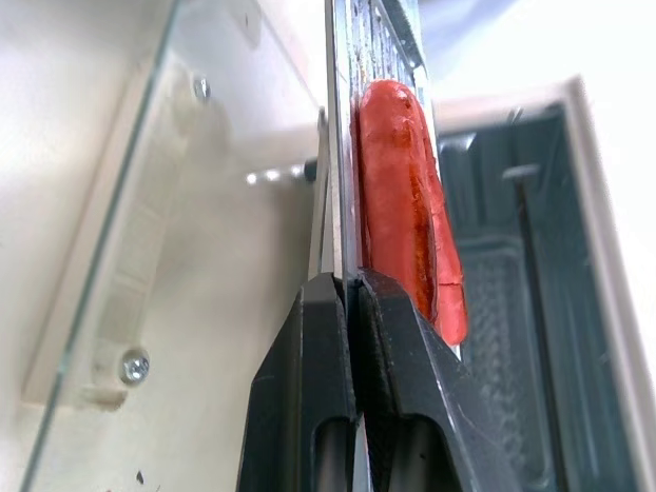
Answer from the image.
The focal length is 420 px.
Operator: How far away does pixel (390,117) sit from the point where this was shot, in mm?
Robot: 113
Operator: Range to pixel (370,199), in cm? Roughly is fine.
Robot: 11
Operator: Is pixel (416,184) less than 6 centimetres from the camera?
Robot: nope
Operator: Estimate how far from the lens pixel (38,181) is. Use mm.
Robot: 124
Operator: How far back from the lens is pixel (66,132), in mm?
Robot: 133
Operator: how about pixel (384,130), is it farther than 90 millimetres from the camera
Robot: yep
